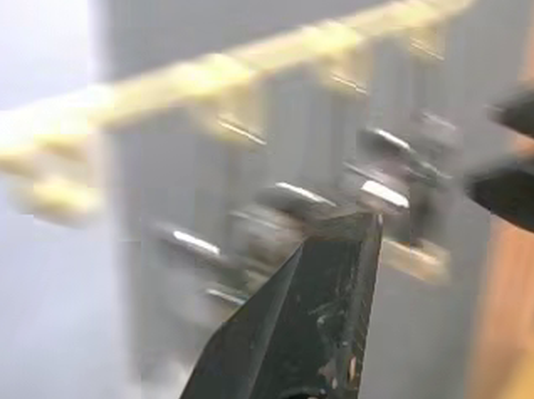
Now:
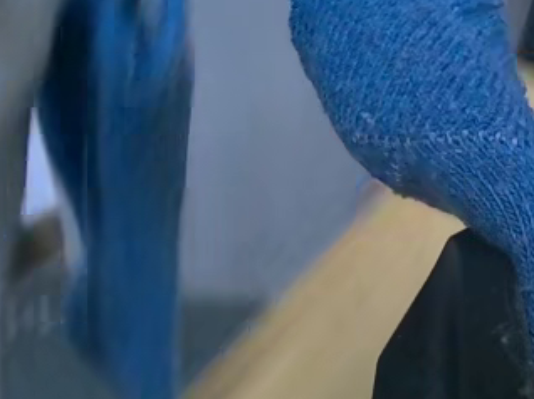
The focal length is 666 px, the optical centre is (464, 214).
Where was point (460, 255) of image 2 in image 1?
on the gripper
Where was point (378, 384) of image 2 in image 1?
on the gripper
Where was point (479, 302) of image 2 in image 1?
on the gripper
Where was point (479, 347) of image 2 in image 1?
on the gripper
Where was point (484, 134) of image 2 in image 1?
out of view
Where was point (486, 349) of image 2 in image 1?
on the gripper
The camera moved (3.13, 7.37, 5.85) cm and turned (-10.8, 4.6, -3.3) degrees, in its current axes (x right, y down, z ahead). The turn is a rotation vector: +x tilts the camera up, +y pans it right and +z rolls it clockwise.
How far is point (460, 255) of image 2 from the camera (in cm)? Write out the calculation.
In image 1: it moves with the camera, so can't triangulate
Depth ≈ 7.6 cm
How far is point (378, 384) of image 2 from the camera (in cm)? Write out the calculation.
In image 1: it moves with the camera, so can't triangulate
Depth ≈ 6.6 cm
